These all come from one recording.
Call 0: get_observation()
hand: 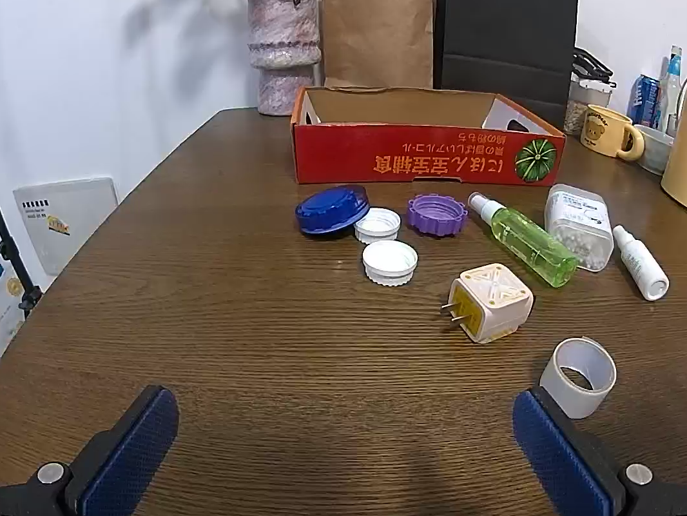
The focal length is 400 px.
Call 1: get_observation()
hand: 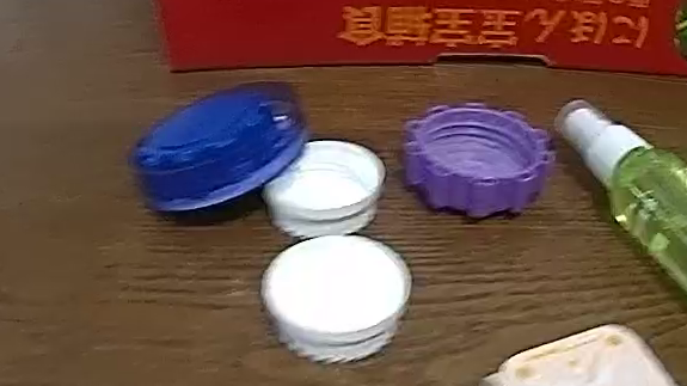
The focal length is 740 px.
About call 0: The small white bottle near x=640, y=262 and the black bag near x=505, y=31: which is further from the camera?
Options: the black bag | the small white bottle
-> the black bag
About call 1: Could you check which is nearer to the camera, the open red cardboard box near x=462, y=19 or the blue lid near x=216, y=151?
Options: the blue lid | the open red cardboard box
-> the blue lid
